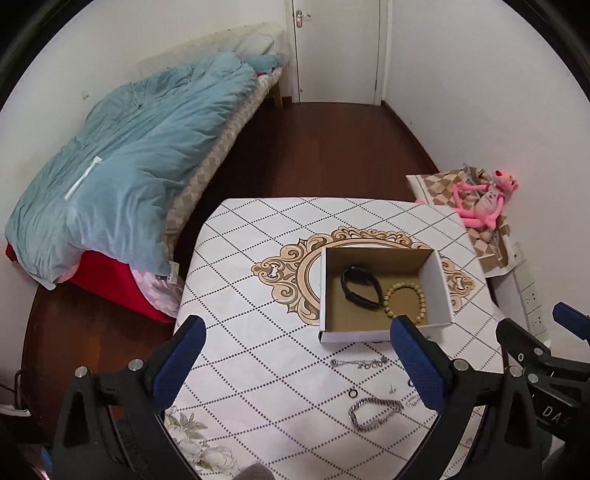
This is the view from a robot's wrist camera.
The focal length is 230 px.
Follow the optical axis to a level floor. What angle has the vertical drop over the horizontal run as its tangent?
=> 52 degrees.
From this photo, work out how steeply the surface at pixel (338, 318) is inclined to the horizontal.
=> 2 degrees.
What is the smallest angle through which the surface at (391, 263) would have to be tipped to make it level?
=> 86 degrees.
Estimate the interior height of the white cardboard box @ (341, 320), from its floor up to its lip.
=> 6.8 cm.
